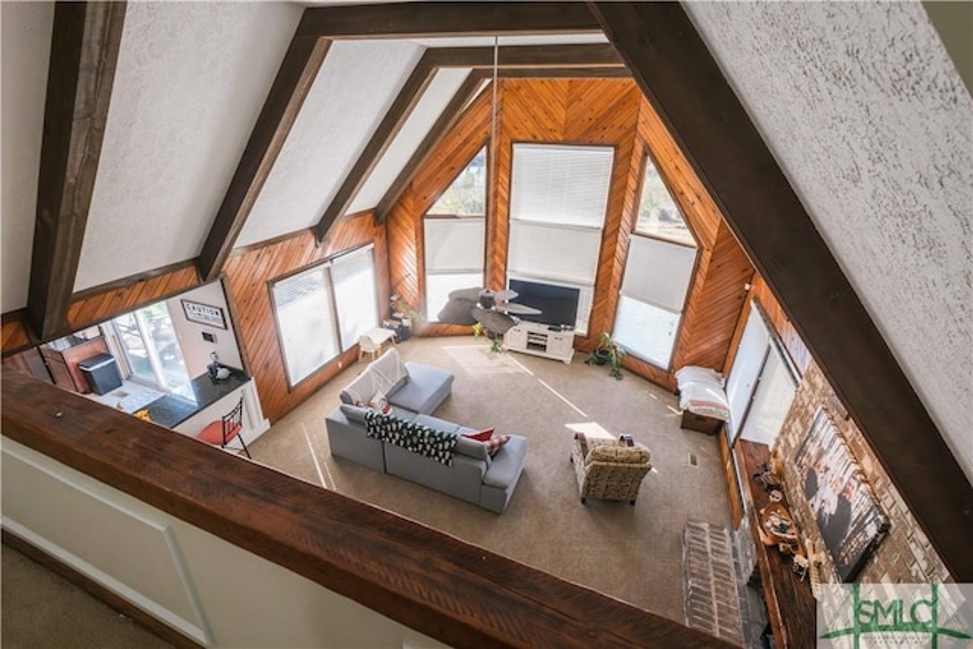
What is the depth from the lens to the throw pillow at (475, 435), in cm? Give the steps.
Edge pixels: (462, 436), (494, 429)
Real span across the line of sight ≈ 33.9 cm
Span in the image = √((494 - 462)² + (436 - 429)²) = 33 px
Focal length ≈ 440 px
Depth = focal length × real span / span in the image = 440 × 33.9 / 33 = 452.0 cm
